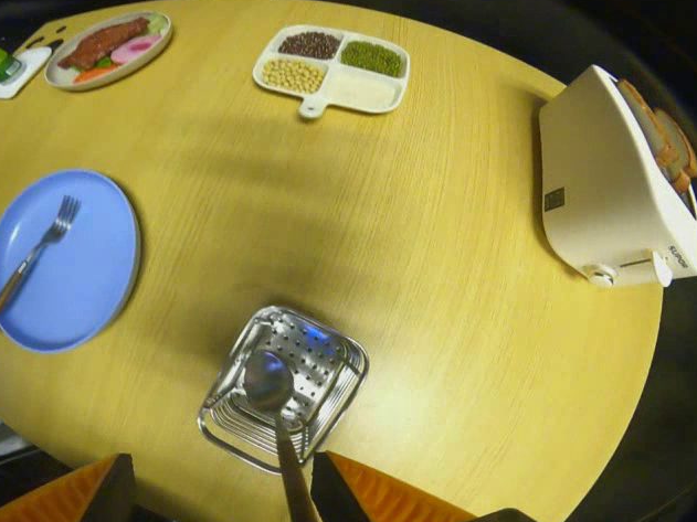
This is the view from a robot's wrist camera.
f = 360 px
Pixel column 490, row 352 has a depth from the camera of 29 centimetres.
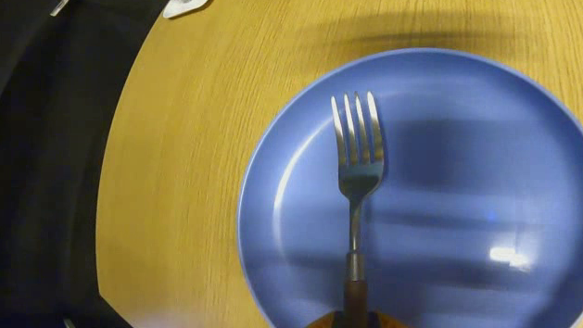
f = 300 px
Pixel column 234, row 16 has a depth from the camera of 31 centimetres.
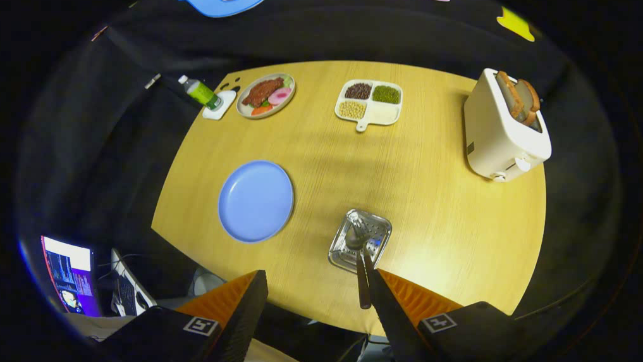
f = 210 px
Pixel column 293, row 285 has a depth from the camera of 37 centimetres.
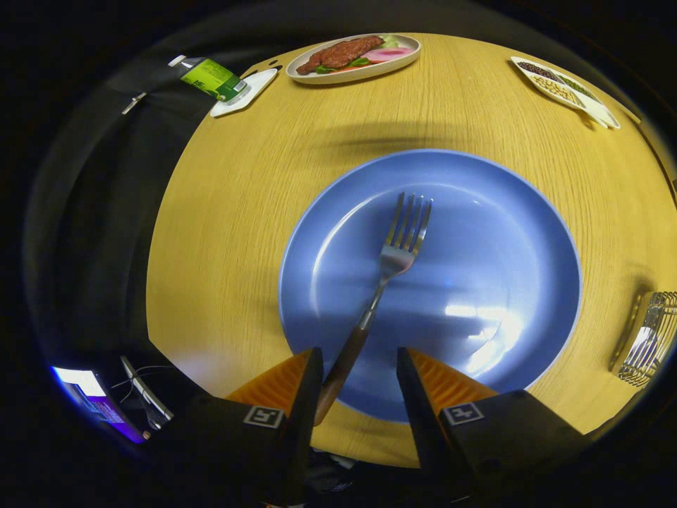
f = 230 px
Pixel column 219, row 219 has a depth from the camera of 25 centimetres.
